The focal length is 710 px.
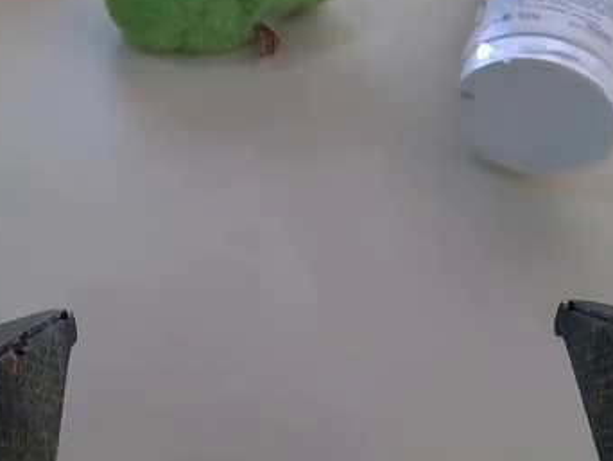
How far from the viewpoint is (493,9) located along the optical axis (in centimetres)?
21.0

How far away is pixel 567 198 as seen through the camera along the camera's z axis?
0.618 ft

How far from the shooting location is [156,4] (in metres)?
0.20

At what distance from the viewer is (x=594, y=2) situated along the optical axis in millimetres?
212

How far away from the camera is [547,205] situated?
185 mm

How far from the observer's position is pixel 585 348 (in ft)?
0.32

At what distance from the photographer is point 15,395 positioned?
0.07 metres

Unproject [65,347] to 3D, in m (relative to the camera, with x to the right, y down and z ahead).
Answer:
(-0.033, 0.016, 0.094)

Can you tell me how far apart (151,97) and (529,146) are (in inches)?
3.97

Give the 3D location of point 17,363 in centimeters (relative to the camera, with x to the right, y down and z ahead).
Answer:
(-3.3, 1.5, 7.7)

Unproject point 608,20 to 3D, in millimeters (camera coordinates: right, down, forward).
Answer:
(82, -57, 207)

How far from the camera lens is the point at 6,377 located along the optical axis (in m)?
0.07

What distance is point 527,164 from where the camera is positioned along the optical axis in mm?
193
